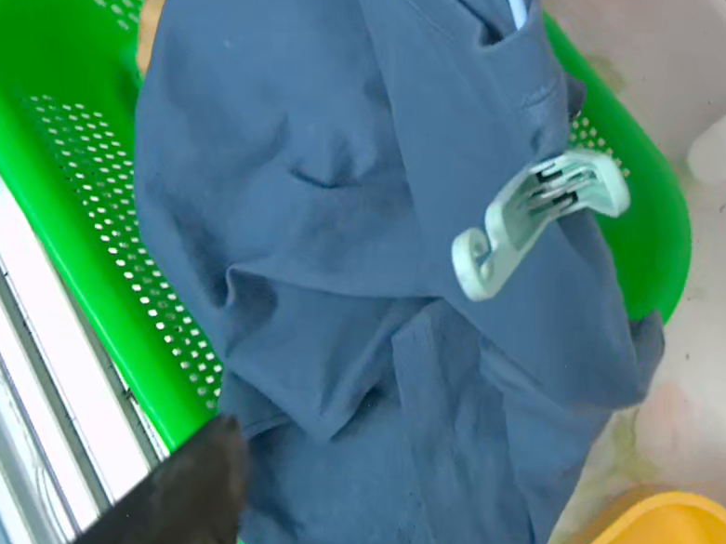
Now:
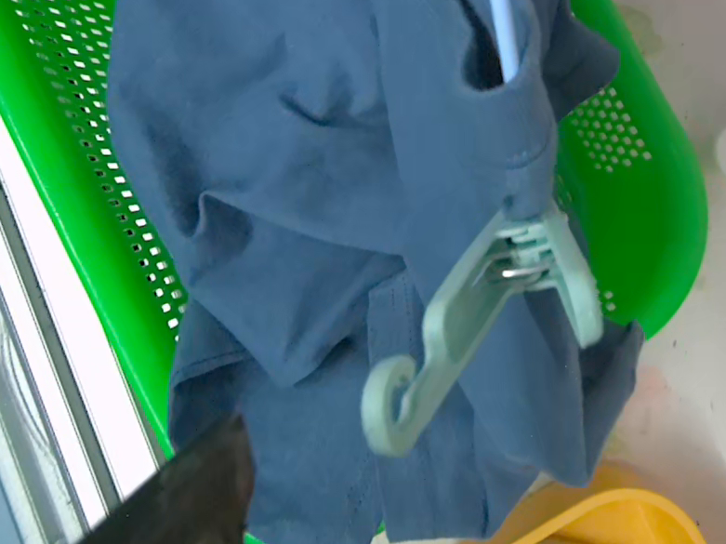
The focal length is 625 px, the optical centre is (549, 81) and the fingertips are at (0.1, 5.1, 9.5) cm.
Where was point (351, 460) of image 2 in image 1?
[396, 503]
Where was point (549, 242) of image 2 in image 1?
[575, 168]
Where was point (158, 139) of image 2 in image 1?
[184, 226]
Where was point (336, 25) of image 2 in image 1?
[336, 94]
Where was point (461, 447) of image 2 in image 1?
[499, 468]
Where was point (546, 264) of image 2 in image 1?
[575, 186]
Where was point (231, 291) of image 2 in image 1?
[264, 356]
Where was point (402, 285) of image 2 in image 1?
[422, 323]
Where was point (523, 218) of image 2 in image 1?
[549, 155]
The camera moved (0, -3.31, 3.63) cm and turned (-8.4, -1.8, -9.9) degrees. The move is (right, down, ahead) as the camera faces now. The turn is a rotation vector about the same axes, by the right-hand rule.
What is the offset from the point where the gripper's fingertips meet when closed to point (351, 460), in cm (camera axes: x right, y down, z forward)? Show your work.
In image 1: (396, 503)
Lens distortion: small
Without the rotation = (396, 503) rotated by (8.4, 1.8, 9.9) degrees = (371, 351)
Shift in y = 351 - 460 = -109 px
Pixels from centre = 351 - 81 = 270 px
Depth = (focal length * move down - pixels from centre * move ahead) / shift = (625 * (-3.31) - 270 * 3.63) / (-109) = (-2068.75 - 980.1) / (-109) = -3048.85 / (-109) = 28.0 cm
Right of the camera: about -8.8 cm
Down from the camera: about 15.8 cm
Offset = (right, down, depth) - fingertips = (-8.8, 15.8, 28.0) - (0.1, 5.1, 9.5) = (-8.9, 10.7, 18.5) cm
Between the fingers? no
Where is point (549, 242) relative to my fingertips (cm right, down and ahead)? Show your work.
In image 1: (575, 168)
Lens distortion: small
Without the rotation = (575, 168) rotated by (8.4, 1.8, 9.9) degrees = (587, 81)
Shift in y = 81 - 242 = -161 px
Pixels from centre = 81 - 81 = 0 px
Depth = (focal length * move down - pixels from centre * move ahead) / shift = (625 * (-3.31) - 0 * 3.63) / (-161) = (-2068.75 - 0) / (-161) = -2068.75 / (-161) = 12.8 cm
Right of the camera: about 0.0 cm
Down from the camera: about 3.1 cm
Offset = (right, down, depth) - fingertips = (0.0, 3.1, 12.8) - (0.1, 5.1, 9.5) = (-0.1, -2.0, 3.3) cm
Between the fingers? no
